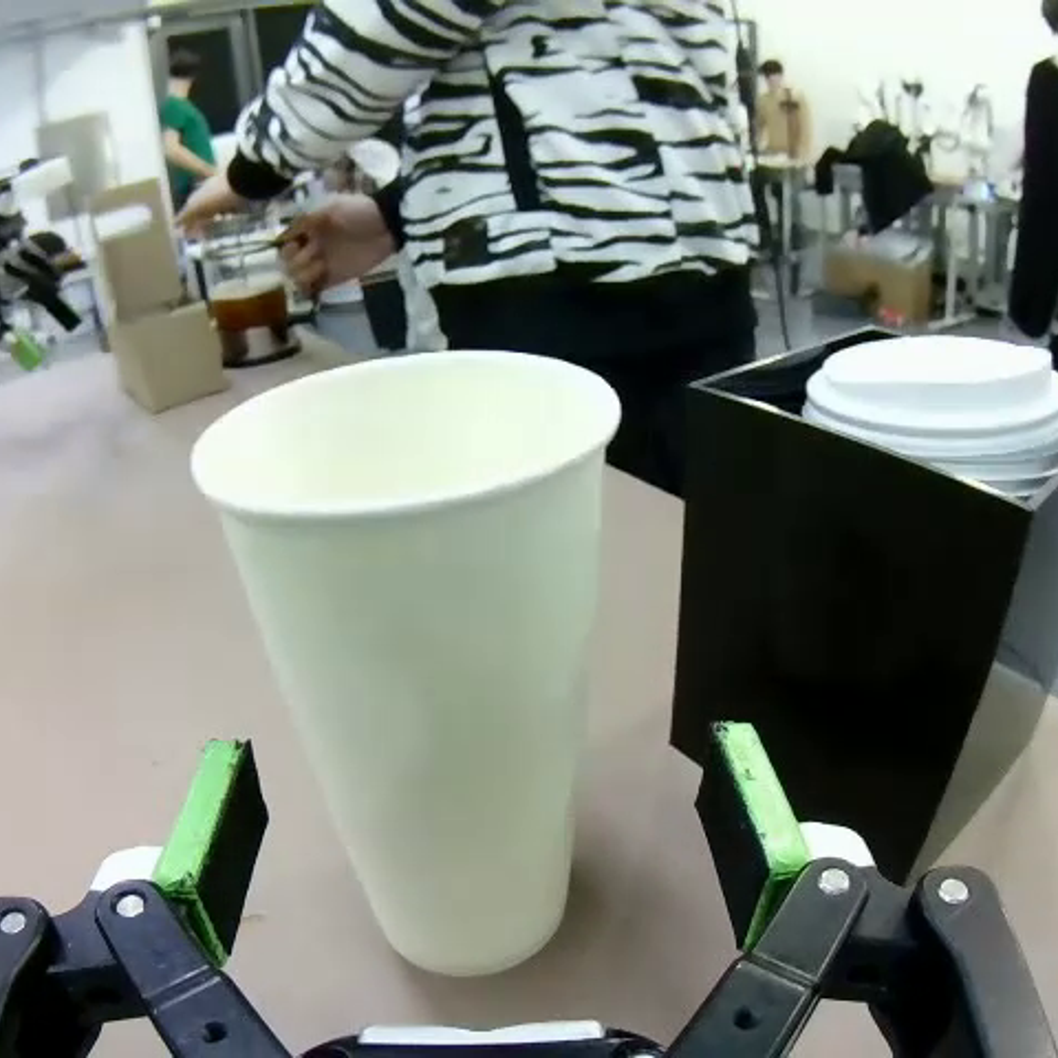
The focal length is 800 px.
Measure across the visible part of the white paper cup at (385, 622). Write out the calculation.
Actual size ≈ 13.7 cm
Edges: (358, 875), (414, 355)
Size in pixels = √((414 - 358)² + (875 - 355)²) = 523 px
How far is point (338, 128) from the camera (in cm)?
61.5
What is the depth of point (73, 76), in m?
4.88
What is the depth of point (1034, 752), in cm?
24.3
